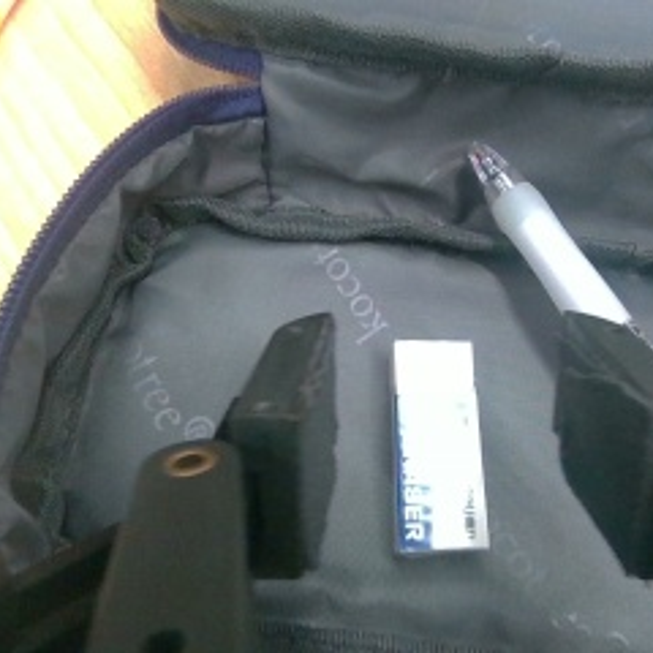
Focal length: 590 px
If something struck the white eraser on its right as seen in the photo, would the white eraser move toward the middle or the edge of the frame?

the middle

Which side should I shove the white eraser from, left or right, so it slides out of the frame across the closer side edge?

left

